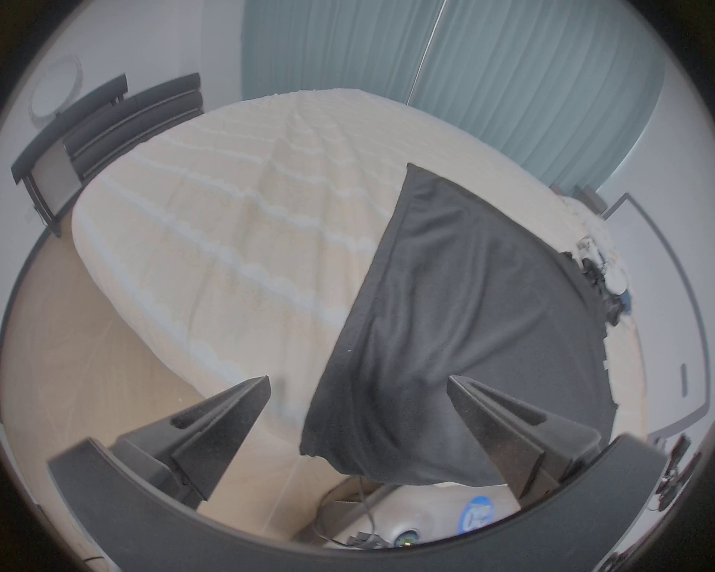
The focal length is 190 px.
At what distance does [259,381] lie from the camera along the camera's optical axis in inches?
3.28

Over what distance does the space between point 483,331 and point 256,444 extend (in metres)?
0.214

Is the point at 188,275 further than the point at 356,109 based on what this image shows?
No

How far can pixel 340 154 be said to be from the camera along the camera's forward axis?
0.290m

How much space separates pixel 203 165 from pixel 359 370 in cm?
34.7

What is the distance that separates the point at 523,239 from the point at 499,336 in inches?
10.23

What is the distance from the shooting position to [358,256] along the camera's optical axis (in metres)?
0.187

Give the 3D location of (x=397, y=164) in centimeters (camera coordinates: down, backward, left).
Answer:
(-23.3, -32.7, -7.7)

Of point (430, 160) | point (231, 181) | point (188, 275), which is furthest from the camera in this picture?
point (430, 160)

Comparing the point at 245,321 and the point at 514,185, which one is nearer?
the point at 245,321

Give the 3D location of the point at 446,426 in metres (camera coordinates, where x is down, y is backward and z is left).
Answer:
(0.108, -0.120, -0.068)

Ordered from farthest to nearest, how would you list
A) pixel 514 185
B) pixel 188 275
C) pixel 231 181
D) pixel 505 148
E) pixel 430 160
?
pixel 505 148
pixel 514 185
pixel 430 160
pixel 231 181
pixel 188 275

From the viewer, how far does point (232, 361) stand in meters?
0.118

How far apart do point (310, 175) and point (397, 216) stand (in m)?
0.134

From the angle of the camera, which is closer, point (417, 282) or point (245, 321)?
point (245, 321)

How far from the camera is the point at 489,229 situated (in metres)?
0.271

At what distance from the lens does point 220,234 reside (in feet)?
0.531

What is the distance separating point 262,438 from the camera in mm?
101

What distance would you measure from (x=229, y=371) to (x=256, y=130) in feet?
1.408

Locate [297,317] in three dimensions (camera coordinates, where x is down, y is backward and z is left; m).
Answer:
(0.024, -0.144, 0.046)

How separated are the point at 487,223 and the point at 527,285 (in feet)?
0.398

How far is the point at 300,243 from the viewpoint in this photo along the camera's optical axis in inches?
7.12

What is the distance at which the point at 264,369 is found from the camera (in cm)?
12.1
